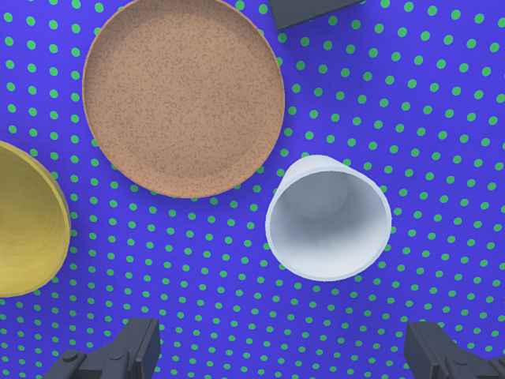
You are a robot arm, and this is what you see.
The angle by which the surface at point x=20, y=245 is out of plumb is 53 deg.
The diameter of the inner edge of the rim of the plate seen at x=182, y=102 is 158 millimetres.
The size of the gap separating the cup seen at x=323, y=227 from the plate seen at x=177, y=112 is 20 millimetres.
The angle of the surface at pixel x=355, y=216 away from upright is 9 deg.
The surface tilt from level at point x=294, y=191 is 0 deg.
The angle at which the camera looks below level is 71 deg.
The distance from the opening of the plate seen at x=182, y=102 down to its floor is 9 millimetres.
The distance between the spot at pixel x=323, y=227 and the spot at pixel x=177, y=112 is 155 millimetres.
